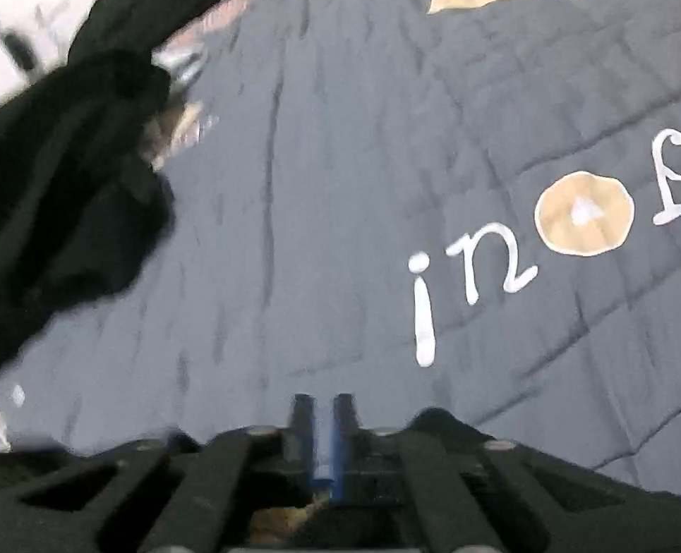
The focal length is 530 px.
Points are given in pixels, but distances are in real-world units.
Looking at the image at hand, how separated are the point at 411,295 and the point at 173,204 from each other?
0.308 meters

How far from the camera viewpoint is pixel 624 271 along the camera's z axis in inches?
9.14

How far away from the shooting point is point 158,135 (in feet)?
2.120

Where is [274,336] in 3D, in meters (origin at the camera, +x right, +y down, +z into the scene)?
(-0.040, 0.037, 0.320)

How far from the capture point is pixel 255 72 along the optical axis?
2.132ft

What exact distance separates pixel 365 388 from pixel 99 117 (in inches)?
19.67

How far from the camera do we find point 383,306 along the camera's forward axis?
29.6cm

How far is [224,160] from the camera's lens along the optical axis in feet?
1.687

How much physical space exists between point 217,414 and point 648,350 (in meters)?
0.237

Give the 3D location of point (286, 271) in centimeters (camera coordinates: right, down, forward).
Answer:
(-3.6, -0.3, 35.4)

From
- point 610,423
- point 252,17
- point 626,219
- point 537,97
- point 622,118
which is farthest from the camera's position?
point 252,17

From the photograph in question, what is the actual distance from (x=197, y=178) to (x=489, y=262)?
341 millimetres

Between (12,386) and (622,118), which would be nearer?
(622,118)

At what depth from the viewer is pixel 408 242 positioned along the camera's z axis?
1.043 ft

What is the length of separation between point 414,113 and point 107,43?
1.036 meters

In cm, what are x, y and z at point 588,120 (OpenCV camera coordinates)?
(16.4, -10.4, 30.9)

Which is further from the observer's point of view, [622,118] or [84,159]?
[84,159]

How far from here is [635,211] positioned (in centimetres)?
24.9

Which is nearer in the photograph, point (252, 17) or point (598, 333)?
point (598, 333)

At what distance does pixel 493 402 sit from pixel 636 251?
106mm

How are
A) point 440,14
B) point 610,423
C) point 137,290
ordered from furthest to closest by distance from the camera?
point 440,14 > point 137,290 > point 610,423

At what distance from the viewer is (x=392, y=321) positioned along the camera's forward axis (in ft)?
0.938

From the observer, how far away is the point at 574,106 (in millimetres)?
323
